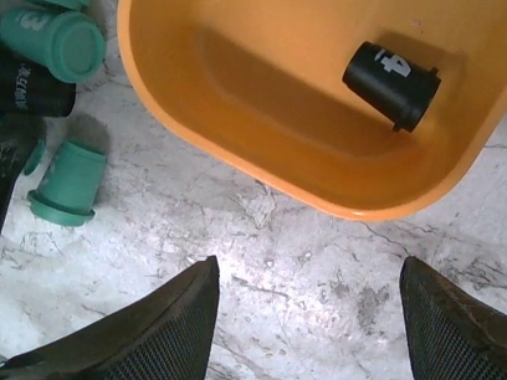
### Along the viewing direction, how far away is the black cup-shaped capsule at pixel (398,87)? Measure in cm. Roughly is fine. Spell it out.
twenty-three centimetres

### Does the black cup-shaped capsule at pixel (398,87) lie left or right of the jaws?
right

